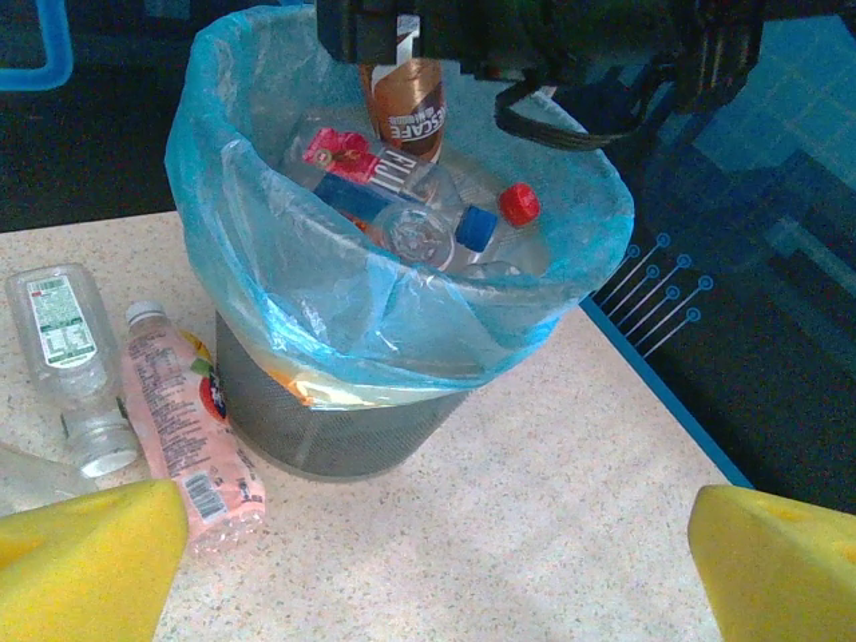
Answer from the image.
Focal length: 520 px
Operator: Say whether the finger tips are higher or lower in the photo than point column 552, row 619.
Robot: Higher.
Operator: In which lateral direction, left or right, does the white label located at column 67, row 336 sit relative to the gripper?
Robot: Left.
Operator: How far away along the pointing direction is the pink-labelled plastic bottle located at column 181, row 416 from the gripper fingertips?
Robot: Roughly 230 mm.
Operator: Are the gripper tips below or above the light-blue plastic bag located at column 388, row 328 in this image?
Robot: Below.
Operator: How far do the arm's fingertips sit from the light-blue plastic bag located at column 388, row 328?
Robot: Roughly 152 mm.
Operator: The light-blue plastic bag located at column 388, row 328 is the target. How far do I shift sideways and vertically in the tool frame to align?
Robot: Left by 22 mm, down by 40 mm.
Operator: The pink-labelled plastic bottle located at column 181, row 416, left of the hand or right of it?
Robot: Left.
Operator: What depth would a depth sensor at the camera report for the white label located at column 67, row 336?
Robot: Roughly 378 mm.
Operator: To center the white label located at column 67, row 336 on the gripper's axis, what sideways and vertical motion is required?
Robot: Left by 270 mm, down by 109 mm.
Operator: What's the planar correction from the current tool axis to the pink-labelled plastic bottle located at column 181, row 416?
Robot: Left by 183 mm, down by 159 mm.
